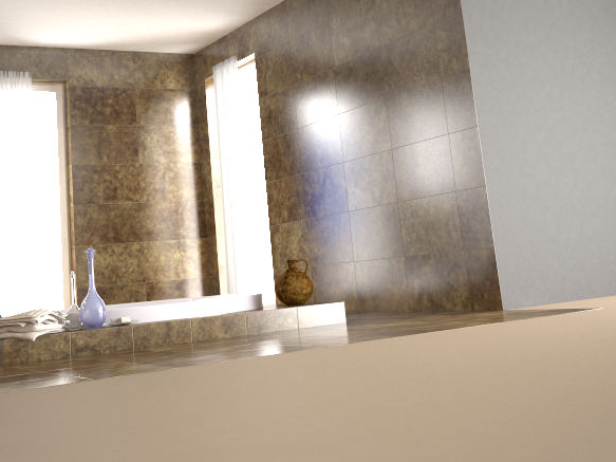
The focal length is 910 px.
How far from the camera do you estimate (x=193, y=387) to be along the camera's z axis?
2.88 meters

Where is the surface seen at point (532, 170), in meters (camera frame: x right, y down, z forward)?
(1.37, -0.38, 5.66)

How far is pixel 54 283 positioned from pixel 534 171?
651 cm

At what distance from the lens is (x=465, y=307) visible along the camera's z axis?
18.7 feet

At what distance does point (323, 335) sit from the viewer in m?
4.63

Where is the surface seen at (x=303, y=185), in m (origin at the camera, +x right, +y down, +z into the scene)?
(-0.03, -0.36, 7.17)

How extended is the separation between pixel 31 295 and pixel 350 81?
3316 mm

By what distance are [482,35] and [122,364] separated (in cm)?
301

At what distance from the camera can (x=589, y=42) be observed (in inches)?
239

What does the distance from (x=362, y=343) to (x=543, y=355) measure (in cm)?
121

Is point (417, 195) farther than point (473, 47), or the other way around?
point (417, 195)

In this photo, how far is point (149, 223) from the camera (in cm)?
840

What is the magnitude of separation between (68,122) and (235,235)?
5.96 ft

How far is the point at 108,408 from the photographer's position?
2.55 m

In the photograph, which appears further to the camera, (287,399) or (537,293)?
(537,293)

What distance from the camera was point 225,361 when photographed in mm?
3687

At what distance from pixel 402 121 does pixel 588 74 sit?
1268mm

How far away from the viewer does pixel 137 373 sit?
11.4 feet

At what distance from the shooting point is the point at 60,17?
7156mm

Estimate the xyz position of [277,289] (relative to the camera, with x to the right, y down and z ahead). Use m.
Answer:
(-0.19, 0.33, 5.61)

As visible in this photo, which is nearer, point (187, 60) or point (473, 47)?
point (473, 47)

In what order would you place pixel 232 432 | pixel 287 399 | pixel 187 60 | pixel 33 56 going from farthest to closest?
1. pixel 187 60
2. pixel 33 56
3. pixel 287 399
4. pixel 232 432

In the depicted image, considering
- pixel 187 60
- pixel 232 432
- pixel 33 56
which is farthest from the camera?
pixel 187 60
